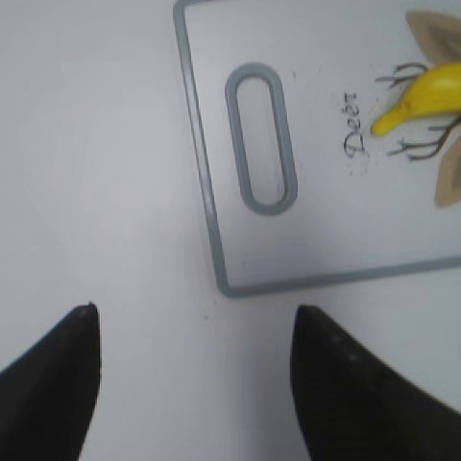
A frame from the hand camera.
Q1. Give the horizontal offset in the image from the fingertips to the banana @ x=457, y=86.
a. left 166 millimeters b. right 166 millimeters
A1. b.

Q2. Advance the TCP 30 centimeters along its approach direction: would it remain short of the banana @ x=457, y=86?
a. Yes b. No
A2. b.

